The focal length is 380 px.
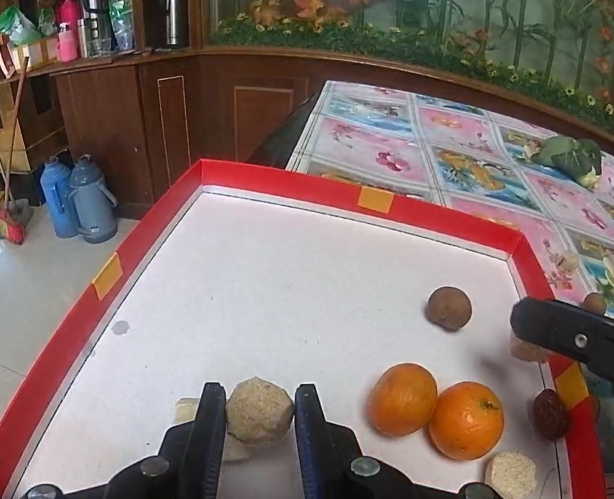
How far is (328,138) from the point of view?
1.411 ft

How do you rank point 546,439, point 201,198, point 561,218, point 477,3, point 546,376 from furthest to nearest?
point 477,3 > point 561,218 > point 201,198 > point 546,376 > point 546,439

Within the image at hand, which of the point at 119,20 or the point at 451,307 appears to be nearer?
the point at 451,307

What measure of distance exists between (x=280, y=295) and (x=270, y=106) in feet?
4.29

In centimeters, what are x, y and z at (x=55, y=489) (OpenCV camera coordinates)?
(-5.1, 4.9, 5.4)

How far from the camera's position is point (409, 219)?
281 millimetres

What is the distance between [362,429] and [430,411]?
32 mm

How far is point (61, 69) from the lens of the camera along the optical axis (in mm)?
1184

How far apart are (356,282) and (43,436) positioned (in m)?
0.19

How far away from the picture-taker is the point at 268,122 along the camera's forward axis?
142.6 centimetres

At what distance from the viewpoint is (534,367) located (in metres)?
0.20

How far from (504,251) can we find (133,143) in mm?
1448

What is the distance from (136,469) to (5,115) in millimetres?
2082

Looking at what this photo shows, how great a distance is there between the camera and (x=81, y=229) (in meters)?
1.43

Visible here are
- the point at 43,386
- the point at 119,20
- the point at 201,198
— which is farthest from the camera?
the point at 119,20

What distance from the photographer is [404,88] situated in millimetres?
1254

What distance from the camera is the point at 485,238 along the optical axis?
0.908ft

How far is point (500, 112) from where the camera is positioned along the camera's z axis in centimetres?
122.5

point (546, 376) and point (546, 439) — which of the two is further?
point (546, 376)

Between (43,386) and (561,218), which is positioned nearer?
(43,386)

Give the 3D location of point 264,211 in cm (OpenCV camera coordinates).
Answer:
(-3.1, -2.8, 27.7)

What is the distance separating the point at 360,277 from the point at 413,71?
1.22 metres

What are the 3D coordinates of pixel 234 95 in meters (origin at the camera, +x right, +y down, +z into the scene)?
(-0.265, -0.603, 1.373)
